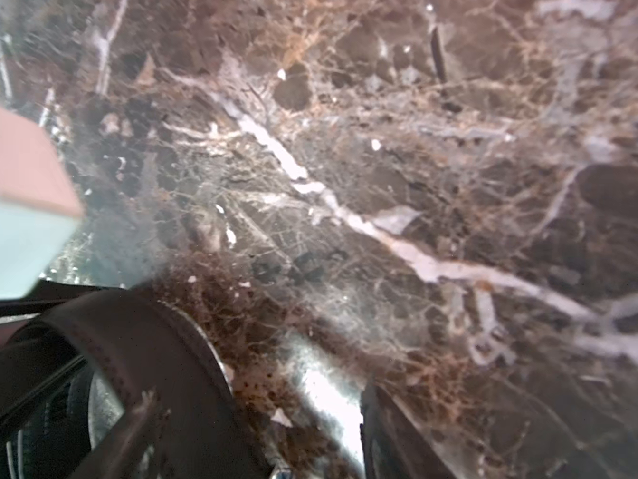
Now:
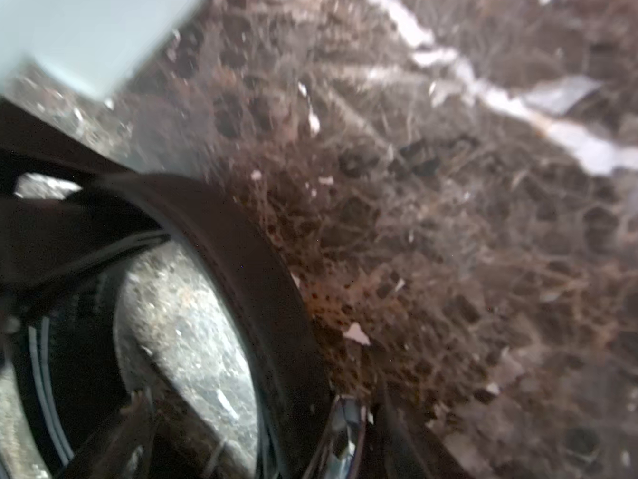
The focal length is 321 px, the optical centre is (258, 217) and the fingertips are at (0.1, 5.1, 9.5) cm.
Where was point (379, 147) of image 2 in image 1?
[280, 258]
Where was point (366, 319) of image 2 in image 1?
[286, 404]
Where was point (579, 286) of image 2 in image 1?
[431, 371]
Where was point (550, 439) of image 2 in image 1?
out of view
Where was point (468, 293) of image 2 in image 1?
[357, 379]
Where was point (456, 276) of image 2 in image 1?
[347, 364]
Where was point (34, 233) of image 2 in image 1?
out of view
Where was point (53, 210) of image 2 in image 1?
[9, 350]
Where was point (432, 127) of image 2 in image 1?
[314, 242]
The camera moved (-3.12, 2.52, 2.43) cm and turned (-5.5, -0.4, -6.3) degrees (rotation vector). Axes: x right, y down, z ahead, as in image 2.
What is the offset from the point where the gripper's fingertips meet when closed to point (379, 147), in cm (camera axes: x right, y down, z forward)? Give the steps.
In image 1: (280, 258)
Lens distortion: small
With the camera's turn undone = (280, 258) rotated by (5.5, 0.4, 6.3) degrees = (279, 229)
Parallax in x = 279 − 379 = -100 px
Pixels from centre = 279 − 258 = 21 px
Depth = (focal length × move right − pixels from centre × move ahead) ÷ parallax = (321 × (-3.12) − 21 × 2.43) ÷ (-100) = (-1001.52 − 51.03) ÷ (-100) = -1052.55 ÷ (-100) = 10.5 cm
Right of the camera ≈ 4.0 cm
Down from the camera ≈ -2.1 cm
From the fingertips = (right, down, depth) − fingertips = (4.0, -2.1, 10.5) − (0.1, 5.1, 9.5) = (3.9, -7.2, 1.0) cm
Is that point where the fingertips would close? no
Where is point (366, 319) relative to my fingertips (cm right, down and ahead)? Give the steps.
In image 1: (286, 404)
Lens distortion: small
With the camera's turn undone = (286, 404) rotated by (5.5, 0.4, 6.3) degrees = (269, 367)
Parallax in x = 269 − 366 = -97 px
Pixels from centre = 269 − 258 = 11 px
Depth = (focal length × move right − pixels from centre × move ahead) ÷ parallax = (321 × (-3.12) − 11 × 2.43) ÷ (-97) = (-1001.52 − 26.73) ÷ (-97) = -1028.25 ÷ (-97) = 10.6 cm
Right of the camera ≈ 3.6 cm
Down from the camera ≈ 3.1 cm
From the fingertips = (right, down, depth) − fingertips = (3.6, 3.1, 10.6) − (0.1, 5.1, 9.5) = (3.5, -2.0, 1.1) cm
Is that point where the fingertips would close? no
